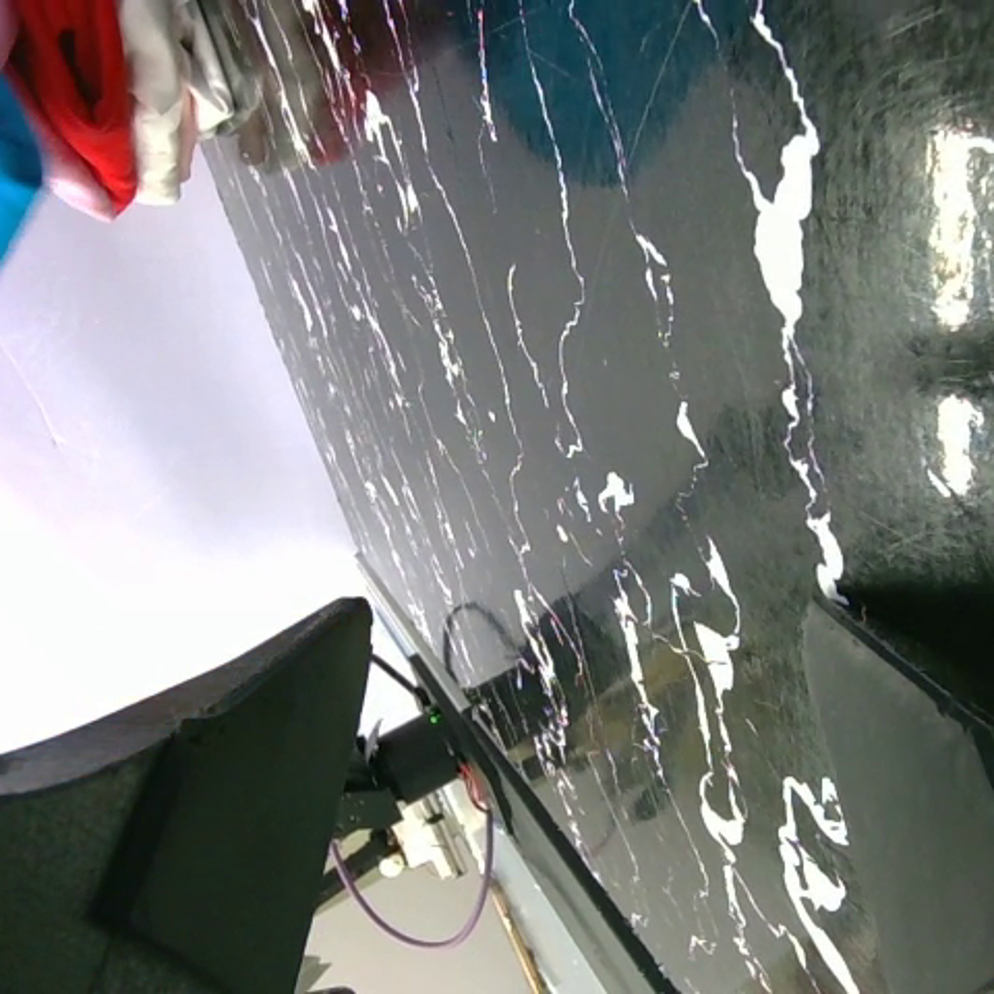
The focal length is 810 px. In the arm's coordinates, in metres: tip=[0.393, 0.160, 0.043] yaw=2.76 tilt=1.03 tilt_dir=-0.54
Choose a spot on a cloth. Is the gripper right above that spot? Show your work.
Cloth: pixel (65, 67)
Spot straight below the gripper: (744, 536)
Error right in the picture ~ -0.425 m
Error up in the picture ~ 0.012 m
Picture right, in the arm's axes = (cos(yaw), sin(yaw)) = (cos(2.76), sin(2.76)) = (-0.928, 0.372)
Picture up, in the arm's axes = (-sin(yaw), cos(yaw)) = (-0.372, -0.928)
Move = error right * picture right + error up * picture up = -0.425 * (-0.928, 0.372) + 0.012 * (-0.372, -0.928) = (0.390, -0.169) m
Target = tip + move = (0.393, 0.160) + (0.390, -0.169) = (0.783, -0.009) m
Distance to move = sqrt(0.390**2 + (-0.169)**2) = 0.425 m
Lined up (within 0.02 m)? 0.425 >= 0.02, so no
